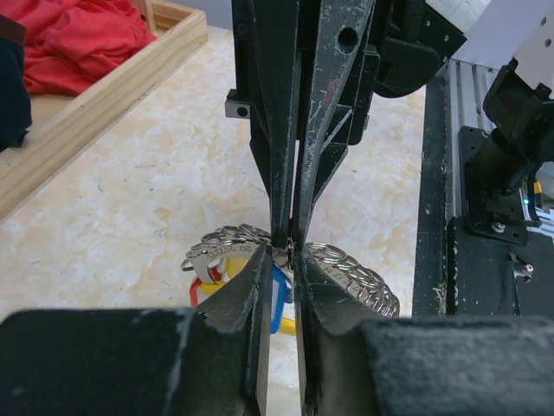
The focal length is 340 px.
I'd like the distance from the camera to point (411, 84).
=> 24.5 cm
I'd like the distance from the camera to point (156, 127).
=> 45.3 cm
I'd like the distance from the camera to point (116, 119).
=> 45.2 cm
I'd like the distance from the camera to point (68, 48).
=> 43.0 cm
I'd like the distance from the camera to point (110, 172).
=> 39.9 cm
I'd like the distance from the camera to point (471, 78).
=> 60.4 cm
